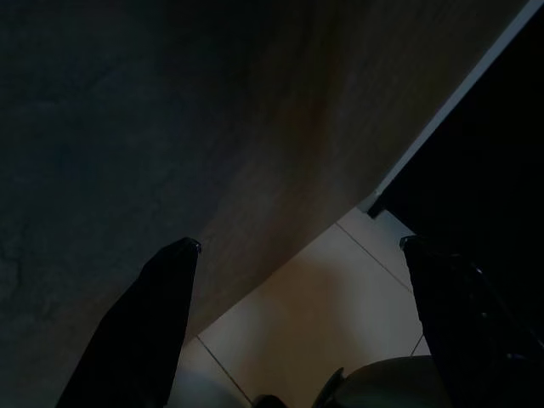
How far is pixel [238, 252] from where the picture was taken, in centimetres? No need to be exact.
The range from the camera to pixel [238, 252] is 50 centimetres.
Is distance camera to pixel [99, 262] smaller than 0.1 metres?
No.
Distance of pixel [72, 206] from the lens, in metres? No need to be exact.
The distance between the lens and pixel [72, 206] is 0.19 metres.
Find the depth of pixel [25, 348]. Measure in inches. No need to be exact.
In this image, the depth of pixel [25, 348] is roughly 10 inches.
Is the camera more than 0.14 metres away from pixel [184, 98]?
Yes.
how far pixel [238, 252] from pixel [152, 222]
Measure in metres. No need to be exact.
The straight-line distance between pixel [238, 252] and pixel [152, 222] is 0.25 metres.
